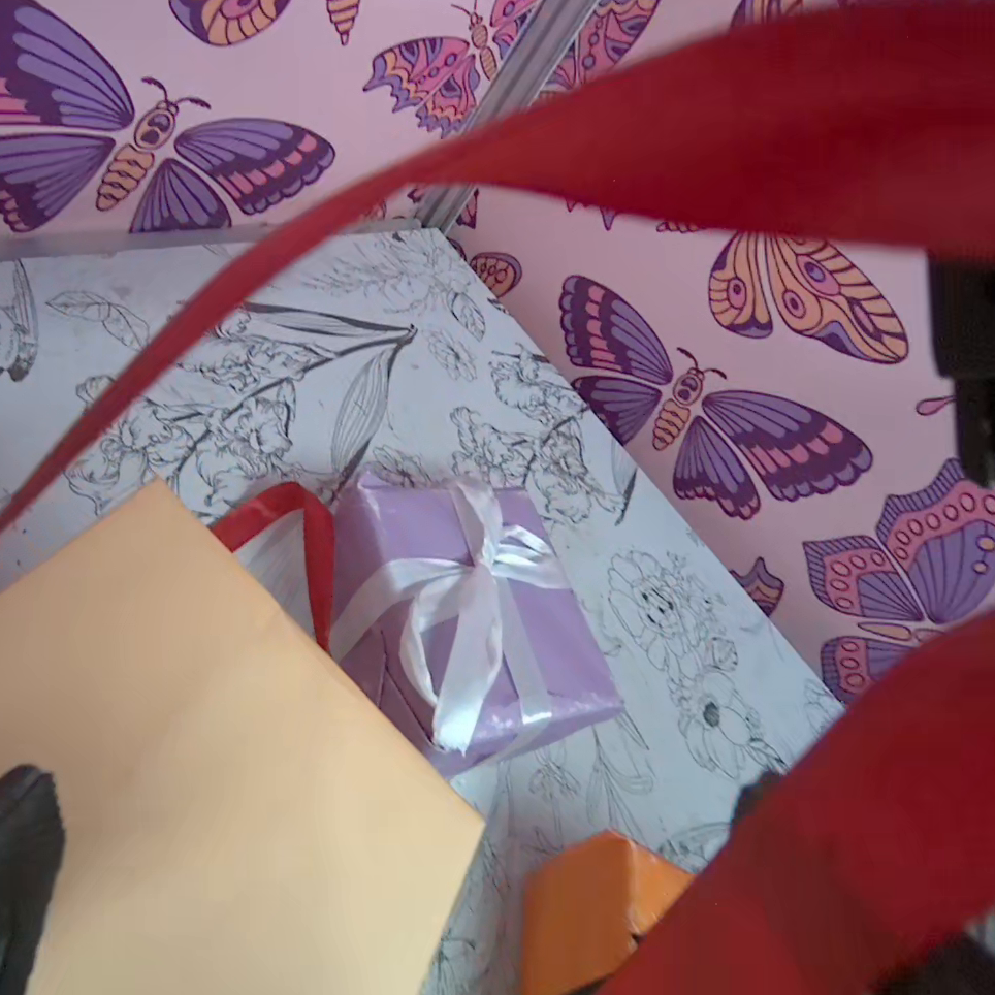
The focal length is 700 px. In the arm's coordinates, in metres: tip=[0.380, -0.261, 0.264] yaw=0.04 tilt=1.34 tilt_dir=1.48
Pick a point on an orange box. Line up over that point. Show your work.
Orange box: pixel (608, 886)
Where the gripper would land: (167, 990)
Gap right in the picture: about 0.206 m
Gap up in the picture: about 0.064 m
Picture right, in the arm's axes = (cos(yaw), sin(yaw)) = (cos(0.04), sin(0.04)) = (0.999, 0.040)
Picture up, in the arm's axes = (-sin(yaw), cos(yaw)) = (-0.040, 0.999)
Move = gap right * picture right + gap up * picture up = 0.206 * (0.999, 0.040) + 0.064 * (-0.040, 0.999) = (0.203, 0.072) m
Target = tip + move = (0.380, -0.261) + (0.203, 0.072) = (0.583, -0.189) m
Distance to move = sqrt(0.203^2 + 0.072^2) = 0.215 m
Already lined up (within 0.02 m)? 0.215 >= 0.02, so no
